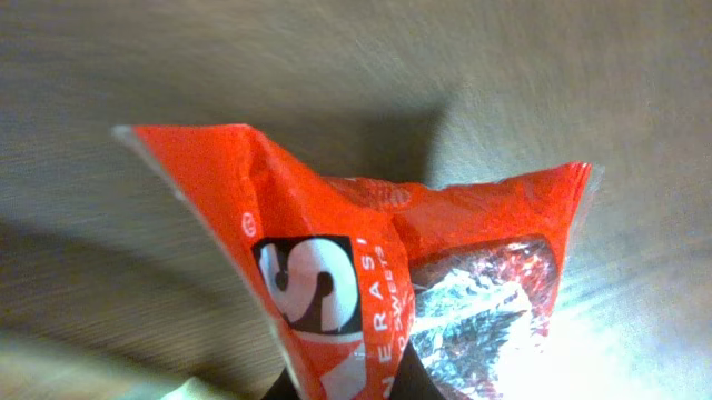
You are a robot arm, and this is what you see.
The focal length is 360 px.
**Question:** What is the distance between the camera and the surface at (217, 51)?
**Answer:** 125 mm.

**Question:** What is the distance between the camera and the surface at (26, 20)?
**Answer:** 109 mm.

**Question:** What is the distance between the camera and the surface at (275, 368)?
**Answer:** 154 mm.

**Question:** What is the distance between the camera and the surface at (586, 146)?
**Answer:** 180 mm.

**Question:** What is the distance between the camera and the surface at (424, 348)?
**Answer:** 93 mm.

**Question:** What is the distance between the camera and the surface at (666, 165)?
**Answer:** 198 mm.

